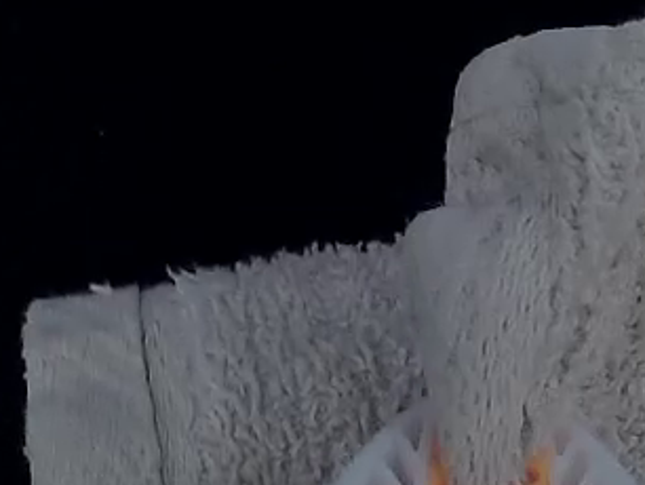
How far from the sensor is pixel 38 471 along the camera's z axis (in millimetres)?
141

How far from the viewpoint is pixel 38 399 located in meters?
0.146

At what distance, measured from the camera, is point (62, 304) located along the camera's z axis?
0.510ft

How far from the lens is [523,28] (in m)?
0.178
